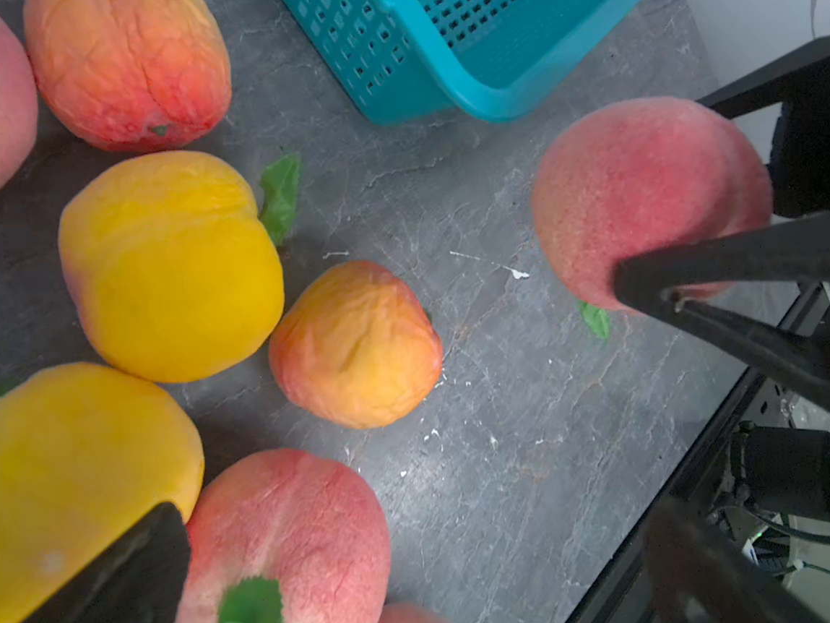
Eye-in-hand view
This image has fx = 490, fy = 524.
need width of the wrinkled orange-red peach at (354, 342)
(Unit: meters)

0.063

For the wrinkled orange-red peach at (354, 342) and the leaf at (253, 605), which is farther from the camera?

wrinkled orange-red peach

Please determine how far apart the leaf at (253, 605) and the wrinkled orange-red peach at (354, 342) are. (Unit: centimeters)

8.4

